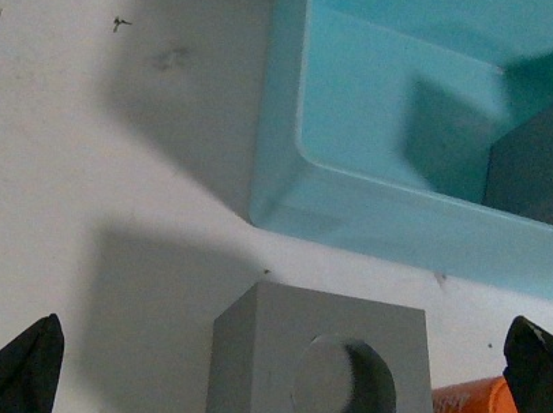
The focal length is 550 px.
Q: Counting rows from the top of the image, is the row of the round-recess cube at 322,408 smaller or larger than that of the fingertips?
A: The row number is larger for the round-recess cube at 322,408.
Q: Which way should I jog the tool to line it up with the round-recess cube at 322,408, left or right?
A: Right.
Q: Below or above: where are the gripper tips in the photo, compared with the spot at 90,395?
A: The gripper tips appear above the spot at 90,395 in the photo.
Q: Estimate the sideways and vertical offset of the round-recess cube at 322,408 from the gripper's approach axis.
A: It's 36 millimeters right and 131 millimeters down in the gripper's frame.
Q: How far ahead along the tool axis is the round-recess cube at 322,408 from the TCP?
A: 89 millimeters from the fingertips.
